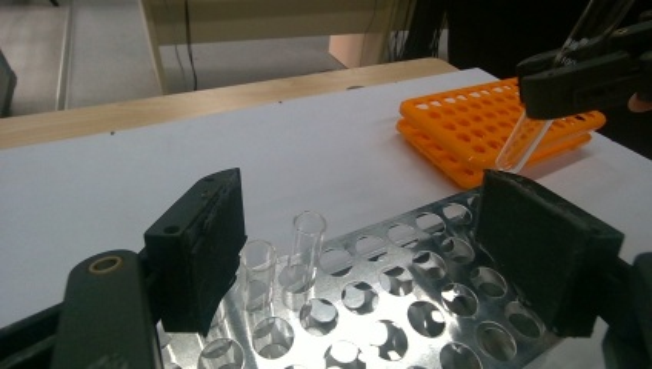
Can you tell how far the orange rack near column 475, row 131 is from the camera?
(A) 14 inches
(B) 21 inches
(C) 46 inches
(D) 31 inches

(A) 14 inches

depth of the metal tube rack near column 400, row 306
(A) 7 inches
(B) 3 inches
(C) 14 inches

(A) 7 inches

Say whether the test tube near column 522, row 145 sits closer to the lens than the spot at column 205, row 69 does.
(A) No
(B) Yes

(B) Yes

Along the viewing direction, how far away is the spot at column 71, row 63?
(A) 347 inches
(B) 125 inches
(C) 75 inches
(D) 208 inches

(C) 75 inches

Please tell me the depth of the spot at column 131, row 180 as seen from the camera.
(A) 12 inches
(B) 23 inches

(A) 12 inches

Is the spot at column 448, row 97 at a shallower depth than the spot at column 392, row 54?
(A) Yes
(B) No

(A) Yes

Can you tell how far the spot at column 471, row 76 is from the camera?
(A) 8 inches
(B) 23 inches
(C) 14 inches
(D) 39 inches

(B) 23 inches

